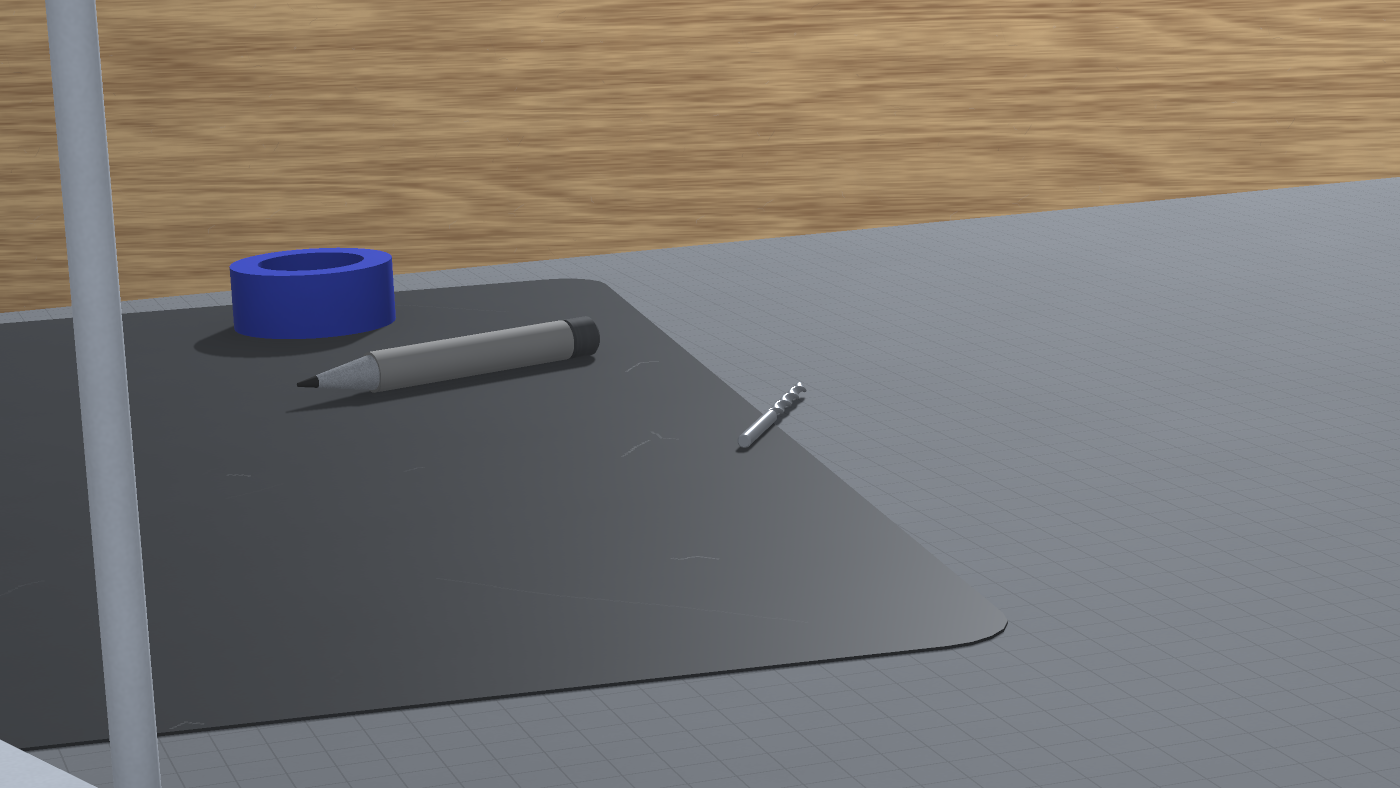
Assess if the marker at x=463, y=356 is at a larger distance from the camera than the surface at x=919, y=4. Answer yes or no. no
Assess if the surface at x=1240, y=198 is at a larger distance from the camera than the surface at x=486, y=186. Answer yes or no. no
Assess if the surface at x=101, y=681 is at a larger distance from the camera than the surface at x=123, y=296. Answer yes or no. no
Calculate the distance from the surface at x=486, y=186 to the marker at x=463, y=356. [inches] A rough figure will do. 129 in
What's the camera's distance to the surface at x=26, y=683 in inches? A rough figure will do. 22 in
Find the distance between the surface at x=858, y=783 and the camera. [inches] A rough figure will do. 19 in
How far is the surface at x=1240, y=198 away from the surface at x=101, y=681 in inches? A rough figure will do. 24 in
